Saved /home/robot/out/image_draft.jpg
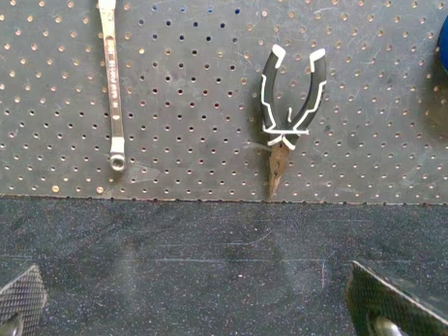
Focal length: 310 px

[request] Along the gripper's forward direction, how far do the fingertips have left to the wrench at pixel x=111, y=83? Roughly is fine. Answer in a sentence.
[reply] Along where the gripper points, the separation between its tips and the wrench at pixel x=111, y=83 is 24 cm.
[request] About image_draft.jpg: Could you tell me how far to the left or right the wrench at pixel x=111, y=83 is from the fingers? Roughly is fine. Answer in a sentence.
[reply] Relative to the jaws, the side-to-side position of the wrench at pixel x=111, y=83 is 9 cm to the left.
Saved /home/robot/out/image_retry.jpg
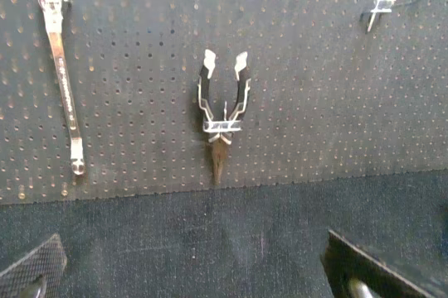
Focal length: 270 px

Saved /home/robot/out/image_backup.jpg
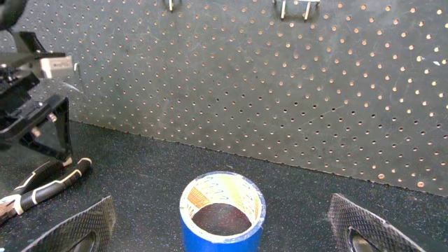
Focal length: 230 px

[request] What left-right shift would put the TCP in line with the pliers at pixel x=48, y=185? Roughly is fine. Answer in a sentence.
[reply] The side offset from the fingertips to the pliers at pixel x=48, y=185 works out to 22 cm to the left.
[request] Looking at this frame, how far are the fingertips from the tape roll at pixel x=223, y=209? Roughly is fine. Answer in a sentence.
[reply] Measured from the fingertips, the tape roll at pixel x=223, y=209 is 20 cm away.
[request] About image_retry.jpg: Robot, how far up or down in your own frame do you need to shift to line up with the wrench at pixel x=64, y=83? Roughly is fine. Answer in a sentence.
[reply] In the tool frame, the wrench at pixel x=64, y=83's up/down displacement from the approach line is 1 cm up.
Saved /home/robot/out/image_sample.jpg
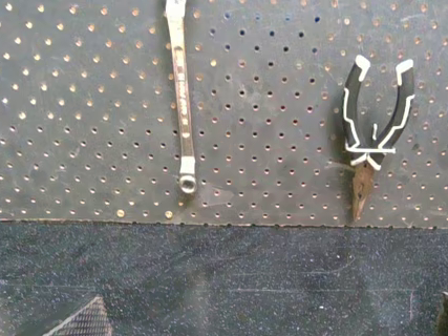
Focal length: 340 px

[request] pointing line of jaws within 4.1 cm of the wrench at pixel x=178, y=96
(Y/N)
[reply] N
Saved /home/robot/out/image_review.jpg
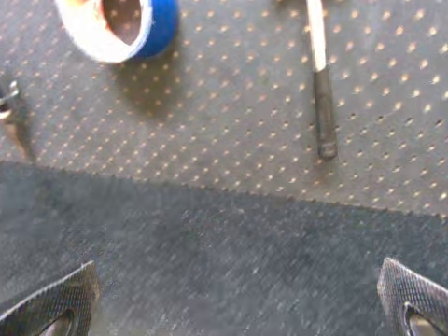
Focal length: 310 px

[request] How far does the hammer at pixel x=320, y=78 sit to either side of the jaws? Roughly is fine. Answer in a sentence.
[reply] The left/right gap between the gripper fingers and the hammer at pixel x=320, y=78 measures 7 cm to the right.
